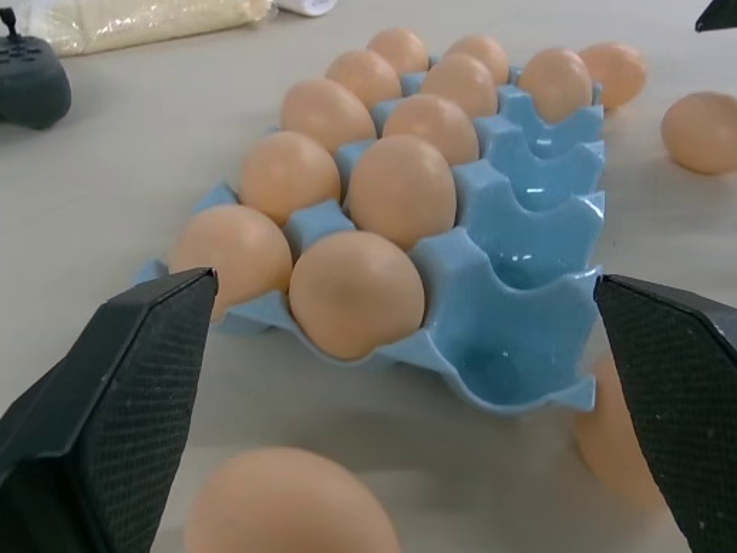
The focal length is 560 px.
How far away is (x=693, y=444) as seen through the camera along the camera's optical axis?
74mm

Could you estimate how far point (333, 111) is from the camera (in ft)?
0.776

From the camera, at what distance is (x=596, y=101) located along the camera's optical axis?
295mm

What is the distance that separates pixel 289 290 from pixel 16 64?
0.873ft

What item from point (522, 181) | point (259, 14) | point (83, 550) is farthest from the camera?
point (259, 14)

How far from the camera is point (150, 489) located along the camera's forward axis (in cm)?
7.3

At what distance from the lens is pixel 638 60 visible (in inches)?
12.32

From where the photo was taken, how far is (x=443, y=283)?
17.8cm

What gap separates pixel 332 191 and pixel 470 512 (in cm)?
12.3

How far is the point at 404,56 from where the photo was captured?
0.957ft

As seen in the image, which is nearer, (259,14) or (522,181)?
(522,181)

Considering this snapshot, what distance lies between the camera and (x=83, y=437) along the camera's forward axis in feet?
0.192

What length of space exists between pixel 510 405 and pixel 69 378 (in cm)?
11.8

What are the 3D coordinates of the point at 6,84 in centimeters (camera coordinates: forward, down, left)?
(30.9, -10.9, 20.5)

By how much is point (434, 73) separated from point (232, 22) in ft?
0.793

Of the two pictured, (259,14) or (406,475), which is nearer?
(406,475)

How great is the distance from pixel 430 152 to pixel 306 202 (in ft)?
0.163

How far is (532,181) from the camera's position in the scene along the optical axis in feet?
0.802

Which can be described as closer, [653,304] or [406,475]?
[653,304]

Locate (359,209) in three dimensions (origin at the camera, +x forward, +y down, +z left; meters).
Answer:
(0.204, -0.024, 0.003)

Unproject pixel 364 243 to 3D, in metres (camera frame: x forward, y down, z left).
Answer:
(0.169, -0.010, 0.001)

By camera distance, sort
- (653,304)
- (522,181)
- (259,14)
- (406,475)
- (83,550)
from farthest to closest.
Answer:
(259,14) → (522,181) → (406,475) → (653,304) → (83,550)

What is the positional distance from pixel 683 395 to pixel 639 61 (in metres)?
0.297
